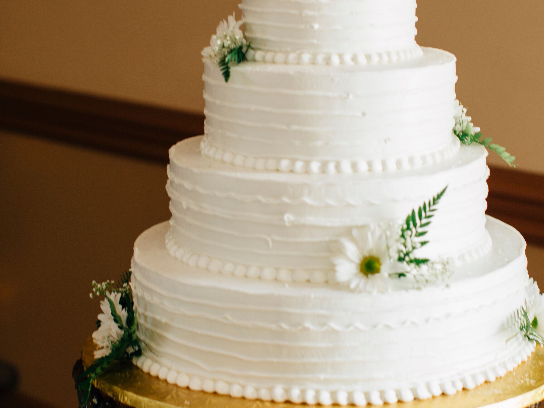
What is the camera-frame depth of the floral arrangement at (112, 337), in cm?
212.5
